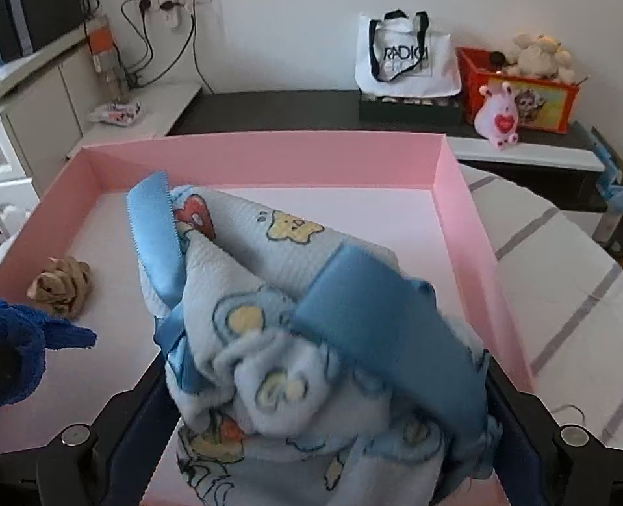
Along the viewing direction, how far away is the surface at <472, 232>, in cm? 21.1 cm
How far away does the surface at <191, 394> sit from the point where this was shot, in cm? 8.0 cm
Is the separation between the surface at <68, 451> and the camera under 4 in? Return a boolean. true
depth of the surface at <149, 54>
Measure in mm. 1105 mm
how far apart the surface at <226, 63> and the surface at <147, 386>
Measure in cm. 124.1 cm
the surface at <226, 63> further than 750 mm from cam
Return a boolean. true
